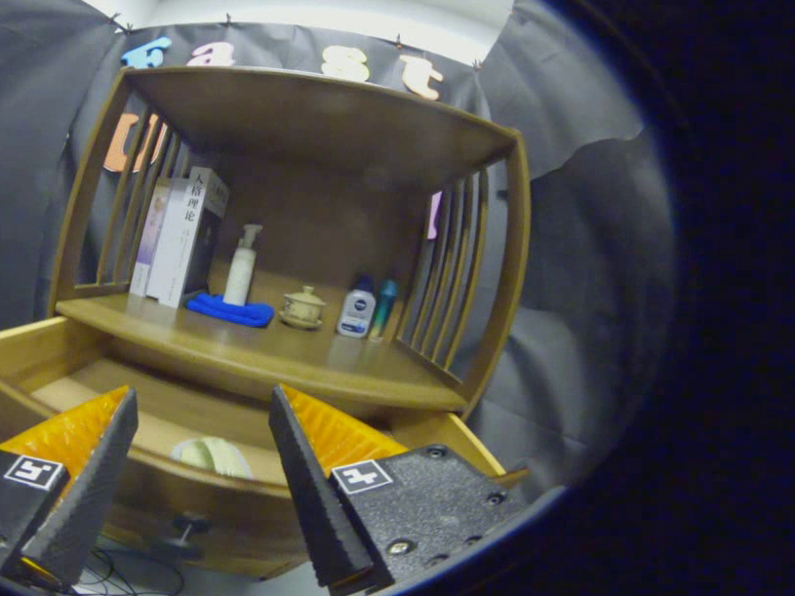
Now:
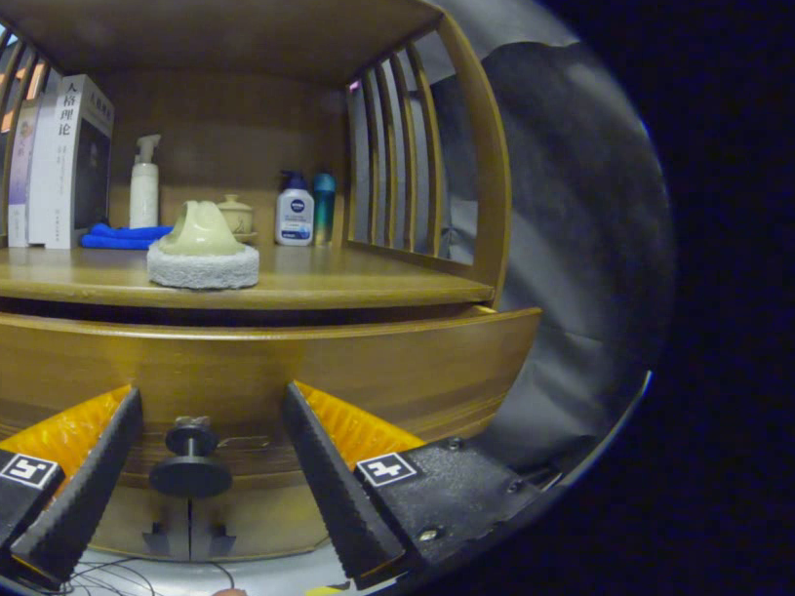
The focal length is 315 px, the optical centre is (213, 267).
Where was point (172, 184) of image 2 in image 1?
[264, 269]
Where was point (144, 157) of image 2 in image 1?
[246, 242]
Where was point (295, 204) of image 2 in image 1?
[358, 303]
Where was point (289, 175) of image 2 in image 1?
[359, 278]
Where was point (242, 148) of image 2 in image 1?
[329, 246]
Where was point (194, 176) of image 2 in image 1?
[285, 262]
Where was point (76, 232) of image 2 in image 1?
[184, 296]
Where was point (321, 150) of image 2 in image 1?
[394, 258]
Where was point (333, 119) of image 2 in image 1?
[410, 231]
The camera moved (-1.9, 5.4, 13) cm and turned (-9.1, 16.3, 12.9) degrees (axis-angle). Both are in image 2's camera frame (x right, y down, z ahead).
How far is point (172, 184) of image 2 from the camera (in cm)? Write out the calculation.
Match in image 1: (264, 269)
Lens distortion: too large to triangulate
Estimated depth ≈ 51.2 cm
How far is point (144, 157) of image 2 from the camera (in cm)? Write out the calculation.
Match in image 1: (246, 242)
Lens distortion: too large to triangulate
Estimated depth ≈ 47.1 cm
